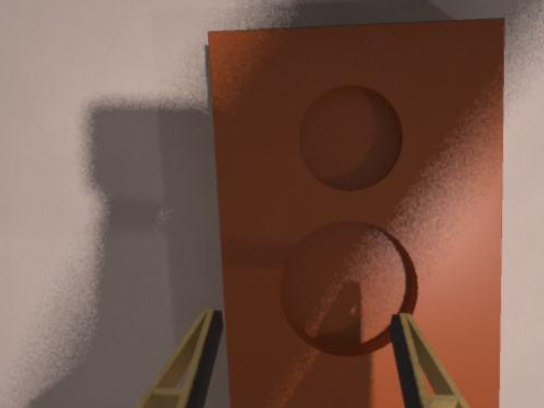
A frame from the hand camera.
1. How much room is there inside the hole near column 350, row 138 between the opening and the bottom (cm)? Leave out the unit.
0.7
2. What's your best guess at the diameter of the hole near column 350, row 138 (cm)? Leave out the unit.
3.4
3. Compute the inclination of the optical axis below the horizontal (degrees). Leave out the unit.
84
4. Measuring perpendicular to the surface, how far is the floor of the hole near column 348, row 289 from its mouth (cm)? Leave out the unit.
0.9
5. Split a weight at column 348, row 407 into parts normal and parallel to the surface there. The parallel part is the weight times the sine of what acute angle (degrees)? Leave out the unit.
0
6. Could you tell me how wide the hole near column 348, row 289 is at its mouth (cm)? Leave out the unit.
4.7
